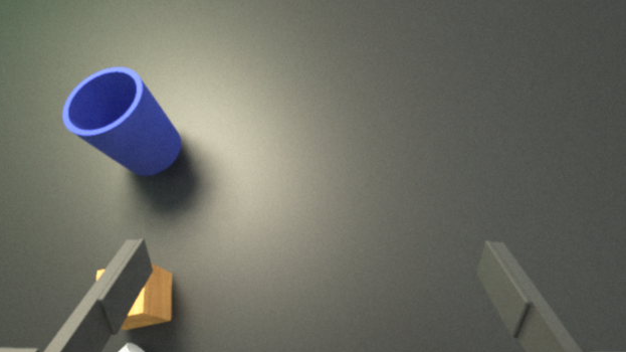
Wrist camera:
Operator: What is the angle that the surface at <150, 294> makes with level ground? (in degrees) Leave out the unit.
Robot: 90
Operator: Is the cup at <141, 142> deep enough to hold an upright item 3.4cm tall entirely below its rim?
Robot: yes
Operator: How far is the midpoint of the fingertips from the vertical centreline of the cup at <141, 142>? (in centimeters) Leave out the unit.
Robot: 23.3
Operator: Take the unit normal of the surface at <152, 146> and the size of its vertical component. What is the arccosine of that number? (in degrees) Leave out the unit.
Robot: 85
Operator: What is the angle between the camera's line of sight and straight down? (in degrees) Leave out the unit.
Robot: 31
